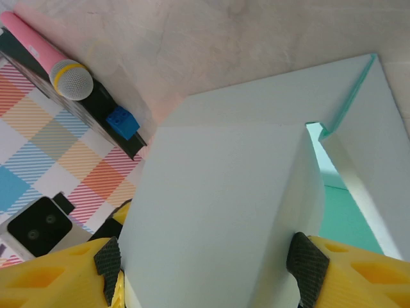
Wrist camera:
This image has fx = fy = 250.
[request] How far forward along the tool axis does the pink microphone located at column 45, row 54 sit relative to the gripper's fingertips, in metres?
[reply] 0.305
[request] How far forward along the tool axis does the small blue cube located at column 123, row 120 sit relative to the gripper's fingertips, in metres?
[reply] 0.310
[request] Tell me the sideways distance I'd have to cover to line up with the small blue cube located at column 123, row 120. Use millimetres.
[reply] left: 127
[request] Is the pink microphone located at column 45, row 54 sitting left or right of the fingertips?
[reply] left
